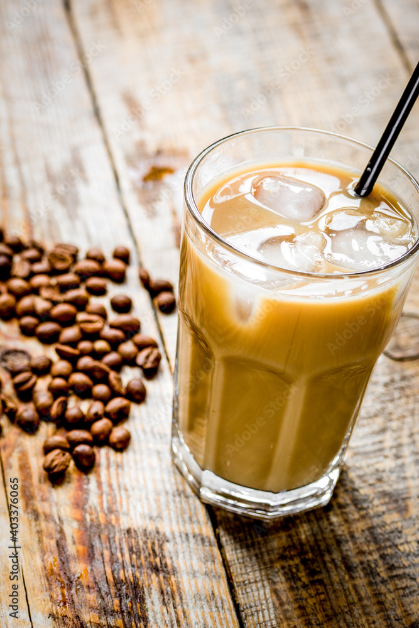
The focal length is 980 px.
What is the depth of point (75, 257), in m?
0.474
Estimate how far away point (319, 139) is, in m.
0.367
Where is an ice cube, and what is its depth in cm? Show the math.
Pixel: (289, 196)
Edge pixels: (252, 185), (321, 207)
Apparent size = sqrt((321 - 252)**2 + (207 - 185)**2) = 72 px
True size ~ 2.7 cm
Distance = focal length * true size / apparent size = 980 * 2.7 / 72 = 36.8 cm
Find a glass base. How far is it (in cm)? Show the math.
Pixel: (252, 496)
Edge pixels: (180, 472), (327, 502)
Apparent size = sqrt((327 - 180)**2 + (502 - 472)**2) = 150 px
True size ~ 6.0 cm
Distance = focal length * true size / apparent size = 980 * 6.0 / 150 = 39.2 cm
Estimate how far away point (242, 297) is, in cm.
33.0
